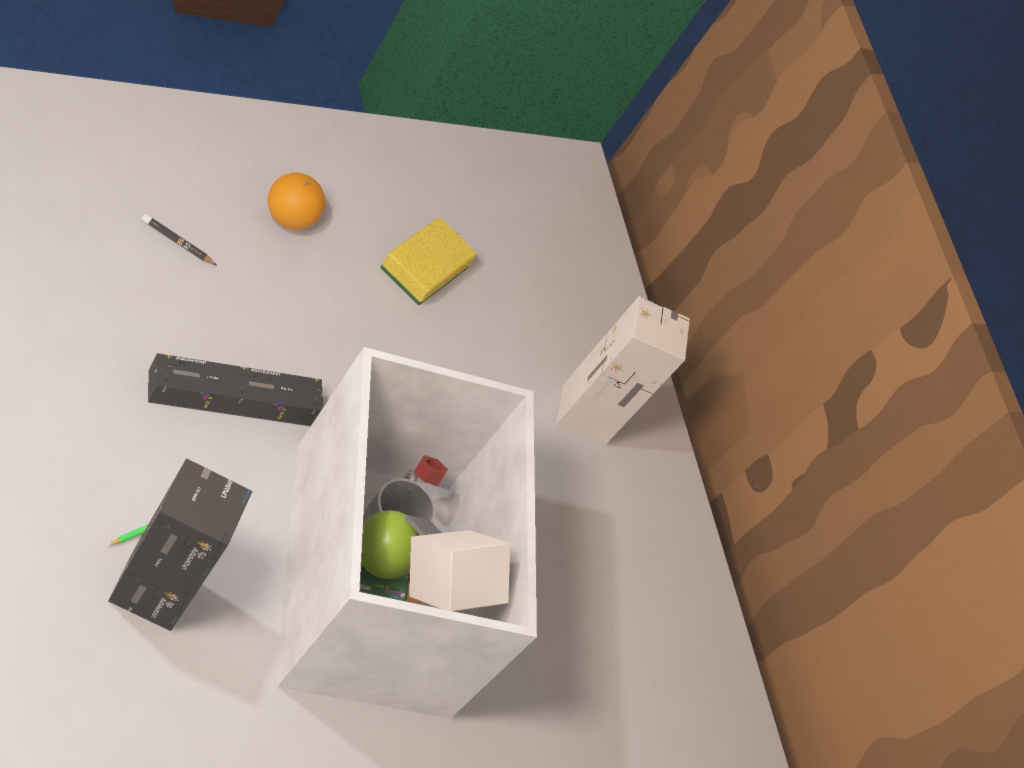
Prompt: What distance separates the box near (x=623, y=370) from the camera in m? Number only.
Response: 2.07

Prompt: does the surface at (x=298, y=584) sit further than 1.2 m away from the lens
True or false?
Response: True.

Prompt: What's the depth to the nut near (x=430, y=470) in m? Number only.
Response: 1.93

Prompt: Give me the range from the camera to the surface at (x=505, y=441). (in m) Number only.
Response: 1.90

Prompt: I'd like the distance from the camera to the surface at (x=451, y=528). (in m) Number only.
Response: 2.00

Prompt: how about the surface at (x=398, y=405), is it farther than 0.8 m from the camera
True or false?
Response: True.

Prompt: Distance from camera to the surface at (x=578, y=383): does it exceed 3.5 m? True or false?
Response: False.

